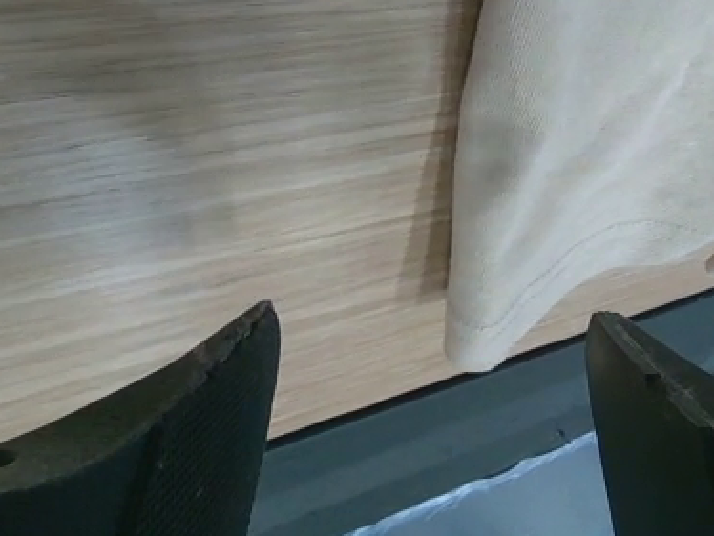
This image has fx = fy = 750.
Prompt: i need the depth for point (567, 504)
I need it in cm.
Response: 50.4 centimeters

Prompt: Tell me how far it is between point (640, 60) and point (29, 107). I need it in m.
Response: 0.131 meters

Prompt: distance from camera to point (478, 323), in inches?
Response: 7.9 inches

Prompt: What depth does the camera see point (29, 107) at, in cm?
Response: 12.4 centimeters

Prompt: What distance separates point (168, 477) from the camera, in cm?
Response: 9.3 centimeters

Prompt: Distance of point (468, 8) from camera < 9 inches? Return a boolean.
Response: true

